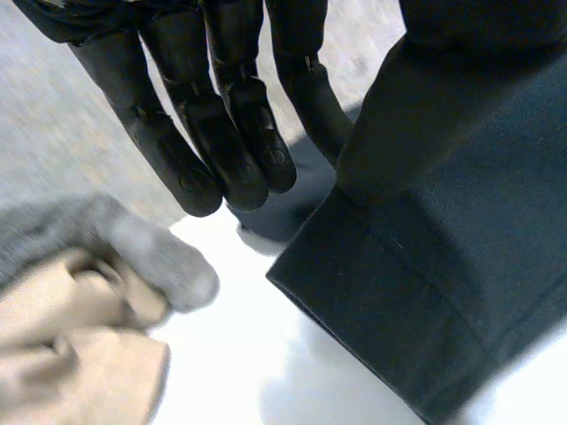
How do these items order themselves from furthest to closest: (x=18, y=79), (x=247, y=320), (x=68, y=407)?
(x=18, y=79)
(x=247, y=320)
(x=68, y=407)

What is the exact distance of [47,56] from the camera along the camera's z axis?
0.524 m

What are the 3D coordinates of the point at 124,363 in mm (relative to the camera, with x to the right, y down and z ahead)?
(-112, 104, 242)

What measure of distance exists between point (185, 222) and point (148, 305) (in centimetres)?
30.1

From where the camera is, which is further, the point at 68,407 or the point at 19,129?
the point at 19,129

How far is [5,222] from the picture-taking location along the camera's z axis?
0.265m

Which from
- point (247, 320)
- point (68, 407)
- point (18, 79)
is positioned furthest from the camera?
point (18, 79)

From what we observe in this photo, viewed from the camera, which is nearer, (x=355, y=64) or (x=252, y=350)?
(x=252, y=350)

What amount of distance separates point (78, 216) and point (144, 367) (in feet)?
0.472

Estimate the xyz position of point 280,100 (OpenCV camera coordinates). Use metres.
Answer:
(-0.007, -0.216, 0.651)

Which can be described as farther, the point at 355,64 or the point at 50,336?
the point at 355,64

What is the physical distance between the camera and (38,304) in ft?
0.827

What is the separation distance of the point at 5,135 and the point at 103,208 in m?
0.368

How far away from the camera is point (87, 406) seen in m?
0.210

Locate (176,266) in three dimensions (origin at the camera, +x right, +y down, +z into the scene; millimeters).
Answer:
(-96, 46, 310)

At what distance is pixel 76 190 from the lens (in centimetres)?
58.0

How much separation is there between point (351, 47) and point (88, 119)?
19.15 inches

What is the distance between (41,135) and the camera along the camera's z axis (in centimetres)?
54.6

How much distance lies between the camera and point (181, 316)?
12.50 inches

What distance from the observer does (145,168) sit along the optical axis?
0.607m

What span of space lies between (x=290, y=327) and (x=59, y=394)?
152 millimetres

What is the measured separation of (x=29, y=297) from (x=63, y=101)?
0.410 meters

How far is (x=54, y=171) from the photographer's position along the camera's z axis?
0.564 m
